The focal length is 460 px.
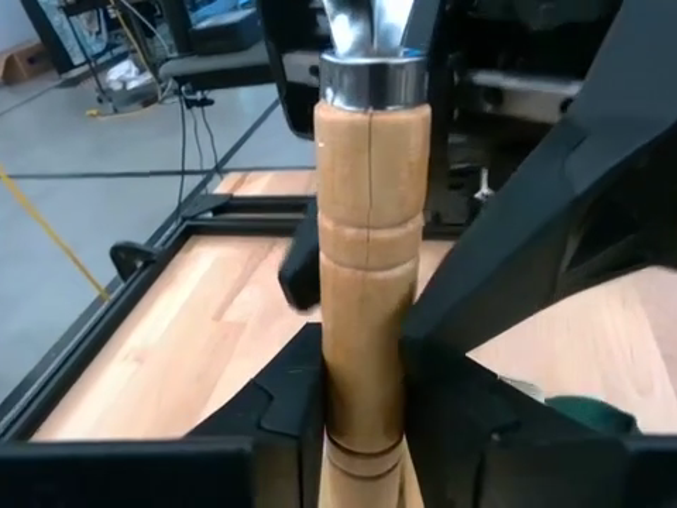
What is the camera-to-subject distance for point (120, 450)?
3.4cm

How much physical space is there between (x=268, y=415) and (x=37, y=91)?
6426 millimetres

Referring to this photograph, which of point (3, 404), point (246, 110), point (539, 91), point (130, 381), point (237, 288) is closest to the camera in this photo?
point (539, 91)

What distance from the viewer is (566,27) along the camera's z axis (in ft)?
0.374

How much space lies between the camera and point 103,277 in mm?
2092

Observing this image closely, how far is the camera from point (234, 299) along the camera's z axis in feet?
1.714

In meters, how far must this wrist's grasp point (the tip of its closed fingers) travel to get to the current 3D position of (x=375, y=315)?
0.035

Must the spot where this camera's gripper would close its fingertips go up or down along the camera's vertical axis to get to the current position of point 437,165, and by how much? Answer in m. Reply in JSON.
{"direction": "up", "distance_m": 0.045}

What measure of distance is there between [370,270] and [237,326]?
1.434 ft

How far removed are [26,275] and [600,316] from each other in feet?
8.342

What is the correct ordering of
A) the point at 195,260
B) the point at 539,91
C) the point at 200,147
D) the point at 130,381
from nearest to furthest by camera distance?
the point at 539,91 < the point at 130,381 < the point at 195,260 < the point at 200,147

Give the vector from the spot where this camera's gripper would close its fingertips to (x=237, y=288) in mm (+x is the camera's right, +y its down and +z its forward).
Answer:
(-124, 21, 428)

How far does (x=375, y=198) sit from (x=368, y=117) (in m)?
0.011

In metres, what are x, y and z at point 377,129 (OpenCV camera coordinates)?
(0.005, -0.017, 0.061)

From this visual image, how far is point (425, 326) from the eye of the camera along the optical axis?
0.074m

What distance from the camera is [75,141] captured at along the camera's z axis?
3.716 meters

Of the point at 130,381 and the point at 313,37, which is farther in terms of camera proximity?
the point at 130,381

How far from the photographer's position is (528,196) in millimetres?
79

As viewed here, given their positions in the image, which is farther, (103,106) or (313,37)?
(103,106)

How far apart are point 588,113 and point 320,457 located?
7.8 centimetres

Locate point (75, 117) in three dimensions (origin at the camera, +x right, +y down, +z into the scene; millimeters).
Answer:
(-2549, -1318, 4261)

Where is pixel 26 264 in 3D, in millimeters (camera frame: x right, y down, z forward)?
(-1645, 56, 2291)

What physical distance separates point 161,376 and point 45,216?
9.204ft

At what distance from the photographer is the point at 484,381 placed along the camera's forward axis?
0.244 feet

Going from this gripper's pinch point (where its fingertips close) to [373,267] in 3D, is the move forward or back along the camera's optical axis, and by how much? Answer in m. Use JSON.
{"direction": "back", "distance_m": 0.037}

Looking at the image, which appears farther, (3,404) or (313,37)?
(3,404)

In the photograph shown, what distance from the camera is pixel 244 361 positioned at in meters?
0.446
